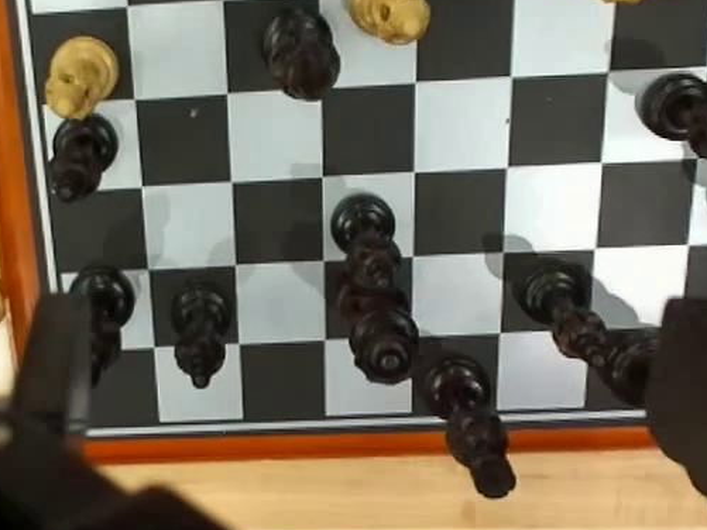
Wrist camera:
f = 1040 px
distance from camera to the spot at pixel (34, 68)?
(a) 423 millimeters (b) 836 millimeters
(a)
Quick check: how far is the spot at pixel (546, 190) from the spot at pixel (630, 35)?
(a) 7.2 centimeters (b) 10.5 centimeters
(a)
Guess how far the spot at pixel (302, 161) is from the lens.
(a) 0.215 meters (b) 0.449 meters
(b)
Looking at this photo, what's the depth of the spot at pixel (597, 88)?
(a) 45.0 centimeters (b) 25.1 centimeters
(a)
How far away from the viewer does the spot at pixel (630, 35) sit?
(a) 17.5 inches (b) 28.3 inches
(a)
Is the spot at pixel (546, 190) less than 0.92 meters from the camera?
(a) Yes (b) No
(a)
